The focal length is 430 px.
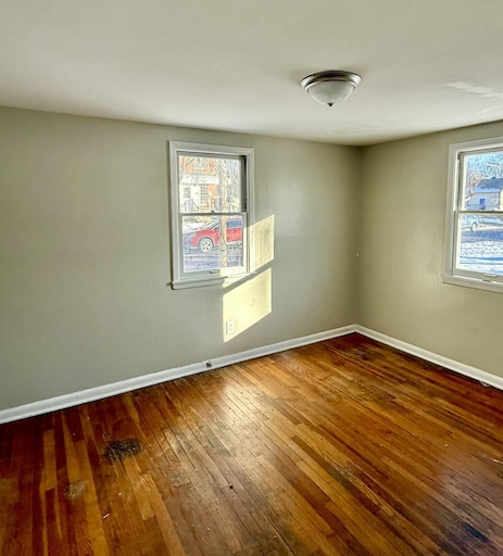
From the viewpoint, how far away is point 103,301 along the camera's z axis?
380 cm

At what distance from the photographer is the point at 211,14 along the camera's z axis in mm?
1835

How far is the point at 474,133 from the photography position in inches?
157

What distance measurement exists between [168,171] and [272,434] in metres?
2.52

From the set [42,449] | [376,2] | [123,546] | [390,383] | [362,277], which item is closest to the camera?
[376,2]

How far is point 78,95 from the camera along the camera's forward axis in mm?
3005

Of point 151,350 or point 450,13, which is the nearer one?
point 450,13

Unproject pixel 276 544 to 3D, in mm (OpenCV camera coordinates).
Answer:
(124, 1334, 1997)

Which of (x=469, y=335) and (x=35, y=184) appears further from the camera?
(x=469, y=335)

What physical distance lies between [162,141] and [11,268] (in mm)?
1673

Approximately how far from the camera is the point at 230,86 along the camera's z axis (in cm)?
279

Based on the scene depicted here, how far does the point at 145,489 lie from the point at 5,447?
123 cm

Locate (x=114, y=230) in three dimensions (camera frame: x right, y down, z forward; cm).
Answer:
(-118, -39, 381)

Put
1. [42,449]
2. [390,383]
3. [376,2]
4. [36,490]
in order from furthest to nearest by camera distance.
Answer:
[390,383] → [42,449] → [36,490] → [376,2]

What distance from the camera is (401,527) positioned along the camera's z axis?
81.9 inches

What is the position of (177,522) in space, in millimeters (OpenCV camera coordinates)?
(-397, 1317, 2180)

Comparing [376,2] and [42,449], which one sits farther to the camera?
[42,449]

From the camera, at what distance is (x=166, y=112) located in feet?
11.5

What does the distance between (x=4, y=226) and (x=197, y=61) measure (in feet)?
6.57

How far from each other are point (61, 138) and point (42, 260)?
0.97m

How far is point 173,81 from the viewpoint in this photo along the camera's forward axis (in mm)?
2699

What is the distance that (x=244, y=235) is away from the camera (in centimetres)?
457

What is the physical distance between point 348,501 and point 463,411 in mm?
1613
